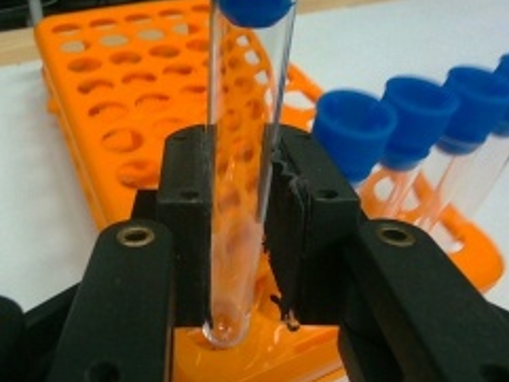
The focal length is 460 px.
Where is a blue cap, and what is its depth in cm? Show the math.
Position in the image: (423, 102)
Endpoints: (420, 79), (420, 161)
Apparent size = 161 − 79 = 82 px
Real size ≈ 2.0 cm
Depth = focal length × real size ÷ apparent size = 460 × 2.0 ÷ 82 = 11.2 cm
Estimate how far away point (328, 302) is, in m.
0.082
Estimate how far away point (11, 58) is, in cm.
36.7
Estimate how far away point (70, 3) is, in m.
1.886
